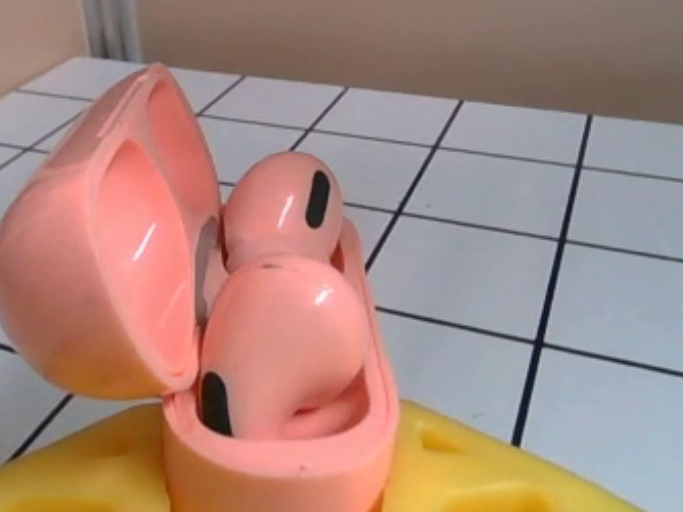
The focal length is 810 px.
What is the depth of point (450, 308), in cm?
43.2
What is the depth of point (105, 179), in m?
0.07
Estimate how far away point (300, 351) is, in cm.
7.1
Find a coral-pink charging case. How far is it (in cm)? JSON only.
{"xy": [97, 254], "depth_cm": 6.3}
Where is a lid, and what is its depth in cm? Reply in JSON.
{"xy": [119, 343], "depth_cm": 6.5}
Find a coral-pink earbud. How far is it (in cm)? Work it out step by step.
Pixel: (284, 209)
Edge pixels: (223, 215), (339, 202)
Size in pixels = √((339 - 223)² + (215 - 202)²) = 117 px
Physical size ≈ 1.4 cm
Distance = focal length × physical size / size in pixels = 810 × 1.4 / 117 = 9.7 cm
